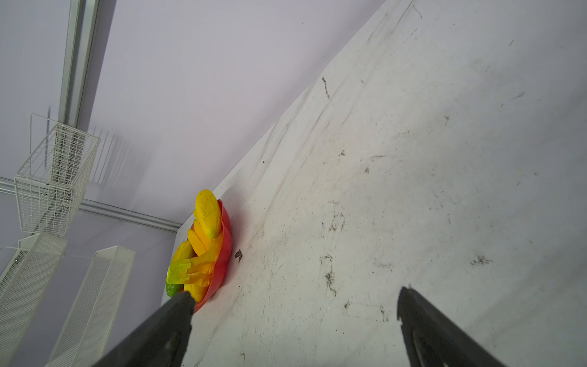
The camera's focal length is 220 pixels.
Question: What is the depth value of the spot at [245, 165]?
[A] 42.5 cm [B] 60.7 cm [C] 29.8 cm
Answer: [B]

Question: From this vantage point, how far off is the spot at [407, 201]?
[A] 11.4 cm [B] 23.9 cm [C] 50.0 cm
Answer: [B]

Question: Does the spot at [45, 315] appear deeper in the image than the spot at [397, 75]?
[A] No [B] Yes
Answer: [B]

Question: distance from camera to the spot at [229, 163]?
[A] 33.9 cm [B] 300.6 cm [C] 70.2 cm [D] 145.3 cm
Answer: [C]

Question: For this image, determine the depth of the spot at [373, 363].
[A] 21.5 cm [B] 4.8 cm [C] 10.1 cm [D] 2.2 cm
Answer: [A]

